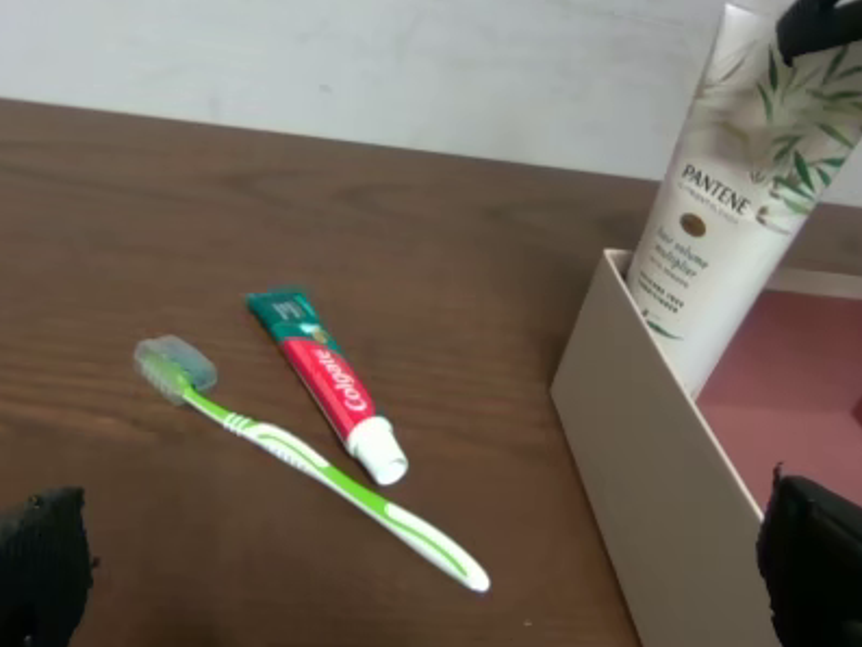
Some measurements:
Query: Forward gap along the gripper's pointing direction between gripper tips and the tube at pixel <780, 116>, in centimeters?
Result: 17.1
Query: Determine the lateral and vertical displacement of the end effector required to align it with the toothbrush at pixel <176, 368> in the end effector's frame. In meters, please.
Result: left 0.108, down 0.112
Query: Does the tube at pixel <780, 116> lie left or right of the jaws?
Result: right
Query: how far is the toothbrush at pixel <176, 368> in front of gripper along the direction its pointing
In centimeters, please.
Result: 20.1
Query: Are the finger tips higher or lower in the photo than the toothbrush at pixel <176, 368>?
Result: lower
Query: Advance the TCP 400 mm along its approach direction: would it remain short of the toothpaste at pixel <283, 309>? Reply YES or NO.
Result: NO
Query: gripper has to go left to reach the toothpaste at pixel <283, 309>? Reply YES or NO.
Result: YES
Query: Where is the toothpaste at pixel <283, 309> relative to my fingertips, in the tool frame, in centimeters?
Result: left 6.8, down 11.3, forward 25.7
